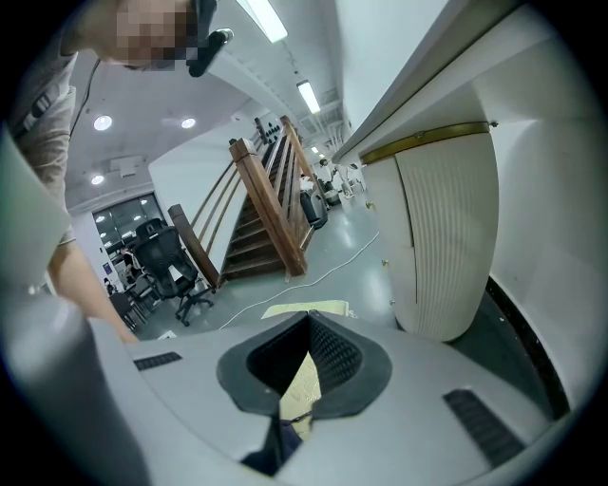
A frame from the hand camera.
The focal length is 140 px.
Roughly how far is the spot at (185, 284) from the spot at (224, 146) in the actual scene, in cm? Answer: 302.0 centimeters
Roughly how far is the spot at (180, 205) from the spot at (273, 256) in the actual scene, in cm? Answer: 157.4 centimeters
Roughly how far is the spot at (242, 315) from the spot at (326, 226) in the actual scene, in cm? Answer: 183.3 centimeters
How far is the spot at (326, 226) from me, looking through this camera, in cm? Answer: 244.5 centimeters
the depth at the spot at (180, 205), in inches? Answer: 64.8 inches
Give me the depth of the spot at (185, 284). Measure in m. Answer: 1.259 meters
